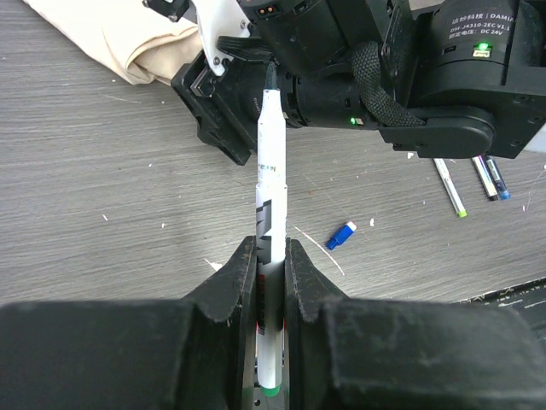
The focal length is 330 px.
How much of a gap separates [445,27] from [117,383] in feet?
0.683

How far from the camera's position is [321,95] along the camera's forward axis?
209mm

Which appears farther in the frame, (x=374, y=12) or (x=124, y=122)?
(x=124, y=122)

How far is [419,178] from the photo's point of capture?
1.397 ft

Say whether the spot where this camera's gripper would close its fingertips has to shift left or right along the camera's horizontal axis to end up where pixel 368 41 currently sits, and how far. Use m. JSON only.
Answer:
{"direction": "right", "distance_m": 0.049}

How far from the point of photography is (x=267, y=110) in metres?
0.091

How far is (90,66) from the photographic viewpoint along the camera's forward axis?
0.355 m

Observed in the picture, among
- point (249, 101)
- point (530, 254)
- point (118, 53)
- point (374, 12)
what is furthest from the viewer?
point (530, 254)

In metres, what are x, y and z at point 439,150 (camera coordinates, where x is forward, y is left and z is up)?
(0.182, -0.092, 0.031)

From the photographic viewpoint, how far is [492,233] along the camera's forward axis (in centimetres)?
43.8

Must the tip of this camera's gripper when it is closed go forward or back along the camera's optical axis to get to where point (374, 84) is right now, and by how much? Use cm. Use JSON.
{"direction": "forward", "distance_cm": 2.3}

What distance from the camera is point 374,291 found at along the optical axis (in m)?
0.385

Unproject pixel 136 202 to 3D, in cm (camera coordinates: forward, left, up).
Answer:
(34.2, 14.0, 0.5)

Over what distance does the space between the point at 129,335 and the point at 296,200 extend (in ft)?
1.158

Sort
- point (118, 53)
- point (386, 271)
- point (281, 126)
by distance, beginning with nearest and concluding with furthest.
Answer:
point (281, 126) → point (118, 53) → point (386, 271)

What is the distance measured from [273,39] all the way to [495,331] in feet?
0.551

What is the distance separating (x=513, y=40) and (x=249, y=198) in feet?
0.872

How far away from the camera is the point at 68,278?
1.037 ft

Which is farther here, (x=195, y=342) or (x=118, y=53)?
(x=118, y=53)

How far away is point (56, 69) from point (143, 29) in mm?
110

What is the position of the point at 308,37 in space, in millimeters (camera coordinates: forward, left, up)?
(164, -17, 83)

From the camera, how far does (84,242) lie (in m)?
0.325

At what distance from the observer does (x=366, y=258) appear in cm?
39.0

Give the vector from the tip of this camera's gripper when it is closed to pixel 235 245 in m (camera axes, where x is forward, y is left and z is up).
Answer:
(0.208, 0.039, -0.025)

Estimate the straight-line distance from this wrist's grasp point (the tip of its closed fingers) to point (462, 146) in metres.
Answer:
0.113

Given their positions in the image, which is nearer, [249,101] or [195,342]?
[195,342]

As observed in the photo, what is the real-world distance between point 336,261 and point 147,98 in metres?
0.278
